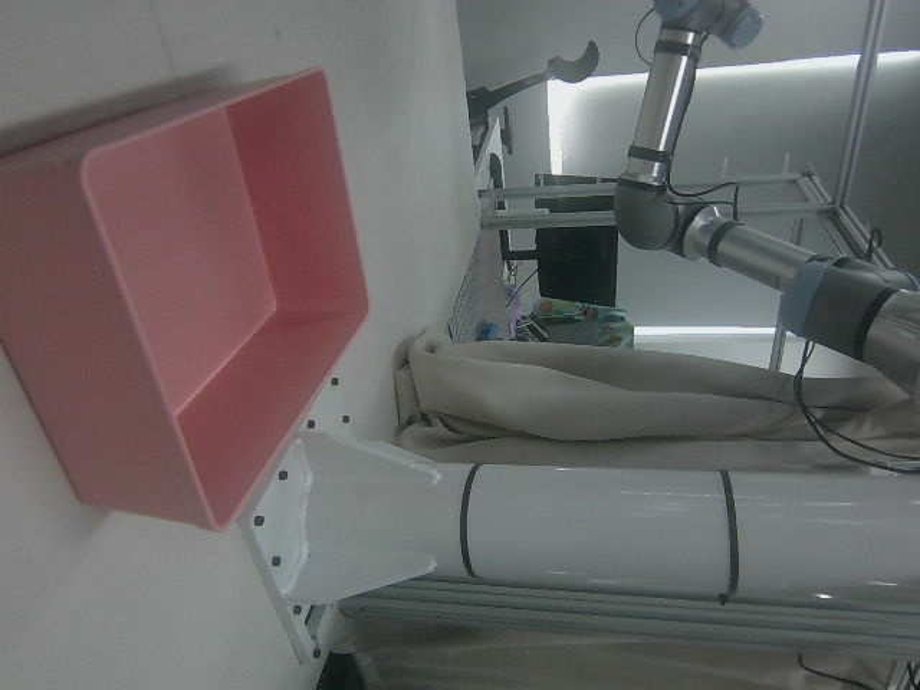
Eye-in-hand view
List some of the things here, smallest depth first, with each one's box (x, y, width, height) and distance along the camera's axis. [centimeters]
1. pink plastic box: [0, 70, 368, 459]; 54.3 cm
2. white cylindrical post: [286, 434, 634, 171]; 71.0 cm
3. beige fabric cloth: [355, 334, 565, 356]; 103.9 cm

